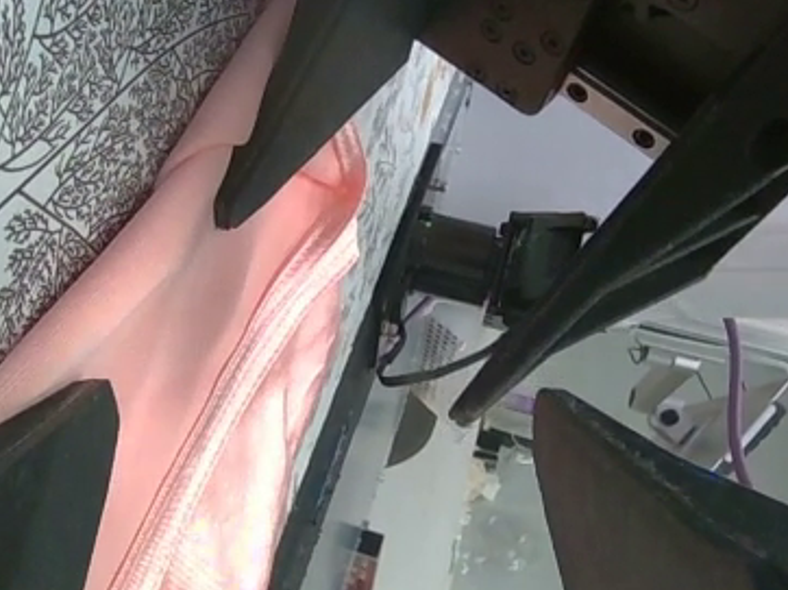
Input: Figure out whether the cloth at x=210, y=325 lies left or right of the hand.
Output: left
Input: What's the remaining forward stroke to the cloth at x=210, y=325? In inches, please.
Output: 1.7 inches
